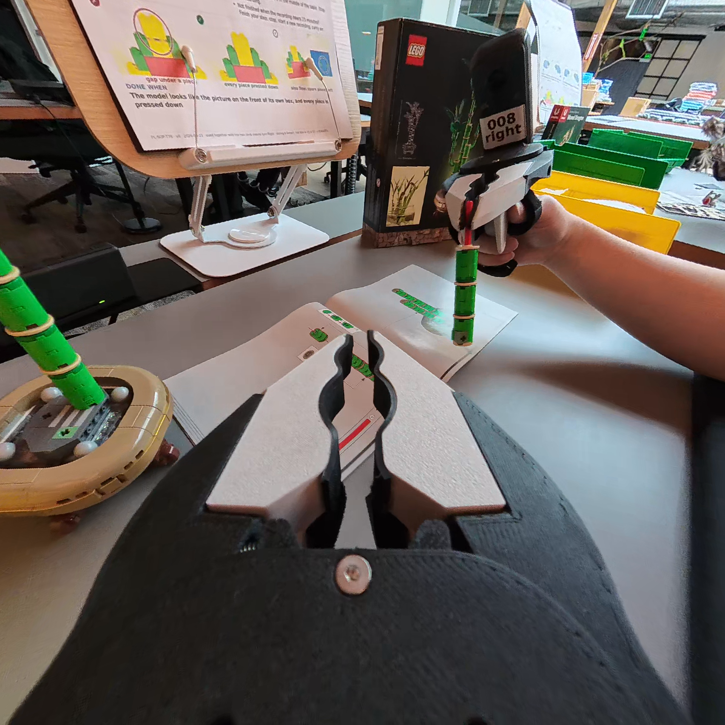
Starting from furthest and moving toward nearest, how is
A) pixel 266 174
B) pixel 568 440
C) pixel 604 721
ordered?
pixel 266 174, pixel 568 440, pixel 604 721

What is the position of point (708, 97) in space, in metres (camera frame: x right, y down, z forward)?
(3.773, -2.891, 3.320)

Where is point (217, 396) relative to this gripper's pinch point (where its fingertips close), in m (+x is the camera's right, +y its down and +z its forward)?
(-0.125, 0.044, 0.110)

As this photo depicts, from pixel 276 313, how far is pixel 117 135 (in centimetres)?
20.5

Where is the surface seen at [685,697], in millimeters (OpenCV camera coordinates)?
(164, 170, 154)

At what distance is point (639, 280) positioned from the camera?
11.87 inches

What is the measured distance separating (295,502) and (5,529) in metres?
0.237

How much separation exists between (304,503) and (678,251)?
0.915 metres

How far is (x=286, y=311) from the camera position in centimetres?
36.3

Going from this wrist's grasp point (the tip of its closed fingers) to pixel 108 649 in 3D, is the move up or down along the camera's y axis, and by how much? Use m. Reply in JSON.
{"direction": "down", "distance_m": 0.055}

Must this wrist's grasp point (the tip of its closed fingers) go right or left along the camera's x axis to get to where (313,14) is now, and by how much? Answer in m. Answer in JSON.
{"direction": "left", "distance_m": 0.058}

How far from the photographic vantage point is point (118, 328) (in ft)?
1.036

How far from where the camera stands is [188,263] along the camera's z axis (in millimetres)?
417

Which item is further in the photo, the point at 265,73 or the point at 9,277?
the point at 265,73

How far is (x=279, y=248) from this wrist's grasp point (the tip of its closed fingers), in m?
0.382

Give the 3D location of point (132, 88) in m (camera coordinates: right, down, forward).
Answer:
(-0.202, -0.240, 0.267)

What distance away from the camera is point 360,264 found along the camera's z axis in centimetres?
46.8

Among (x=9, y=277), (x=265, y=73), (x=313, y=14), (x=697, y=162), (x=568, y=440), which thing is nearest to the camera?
(x=9, y=277)

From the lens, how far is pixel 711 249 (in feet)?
1.978

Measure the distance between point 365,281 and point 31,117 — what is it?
52.87 inches

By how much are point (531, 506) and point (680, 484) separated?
28.8 centimetres

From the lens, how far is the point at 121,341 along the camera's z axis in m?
0.302

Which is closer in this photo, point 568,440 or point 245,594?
point 245,594

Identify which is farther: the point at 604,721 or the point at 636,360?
the point at 636,360

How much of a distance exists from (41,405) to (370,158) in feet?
1.614

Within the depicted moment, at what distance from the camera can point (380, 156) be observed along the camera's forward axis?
443mm

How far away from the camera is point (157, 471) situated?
213 millimetres
